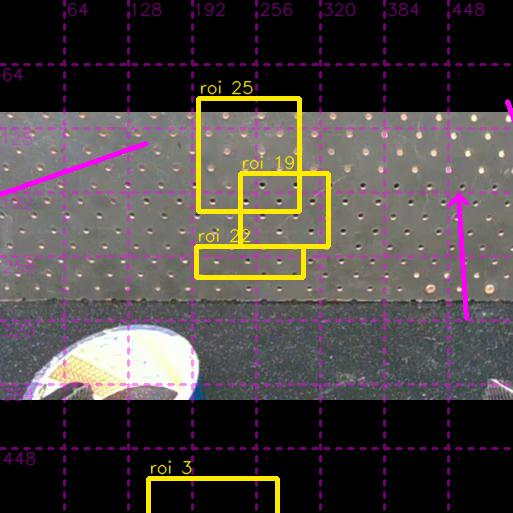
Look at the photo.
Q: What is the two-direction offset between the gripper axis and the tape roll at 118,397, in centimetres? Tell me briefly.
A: Shift 11.5 cm left and 14.5 cm down.
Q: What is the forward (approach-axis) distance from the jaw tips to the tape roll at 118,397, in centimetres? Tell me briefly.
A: About 13.2 cm along the axis.
